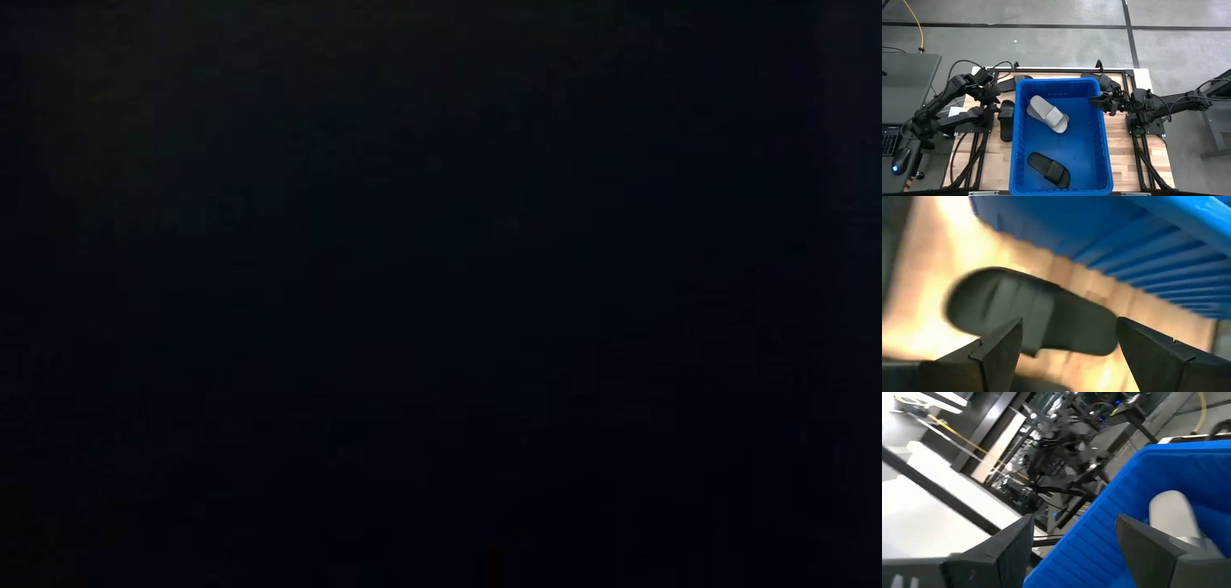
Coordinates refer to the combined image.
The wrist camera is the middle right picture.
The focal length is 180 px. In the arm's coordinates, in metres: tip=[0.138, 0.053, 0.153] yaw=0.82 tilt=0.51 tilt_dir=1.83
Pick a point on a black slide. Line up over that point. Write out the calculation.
Black slide: pixel (1034, 318)
Spot straight below the gripper: (1040, 318)
Error right in the image ≈ -0.006 m
Error up in the image ≈ 0.000 m
Image right, in the arm's axes = (cos(yaw), sin(yaw)) = (cos(0.82), sin(0.82)) = (0.682, 0.731)
Image up, in the arm's axes = (-sin(yaw), cos(yaw)) = (-0.731, 0.682)
Move = error right × image right + error up × image up = -0.006 × (0.682, 0.731) + 0.000 × (-0.731, 0.682) = (-0.004, -0.004) m
New position = tip + move = (0.138, 0.053) + (-0.004, -0.004) = (0.134, 0.049) m
Length of the move = √((-0.004)² + (-0.004)²) = 0.006 m
Lined up before the move (within 0.02 m)? 0.006 < 0.02, so yes
